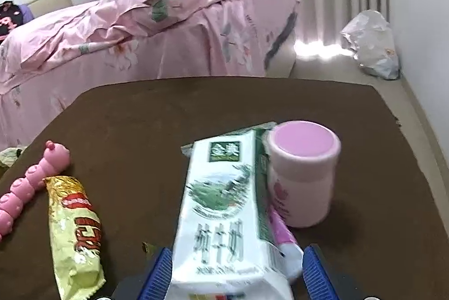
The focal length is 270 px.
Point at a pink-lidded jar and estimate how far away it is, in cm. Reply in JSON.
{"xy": [302, 176], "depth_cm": 17.7}
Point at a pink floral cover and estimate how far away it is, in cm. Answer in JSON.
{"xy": [147, 23], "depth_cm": 43.2}
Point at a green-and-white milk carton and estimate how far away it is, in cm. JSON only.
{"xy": [225, 225], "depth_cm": 16.2}
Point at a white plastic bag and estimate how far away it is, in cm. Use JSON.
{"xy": [370, 45], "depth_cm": 137.7}
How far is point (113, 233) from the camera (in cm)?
21.3
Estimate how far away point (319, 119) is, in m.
0.32
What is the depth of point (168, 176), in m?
0.26
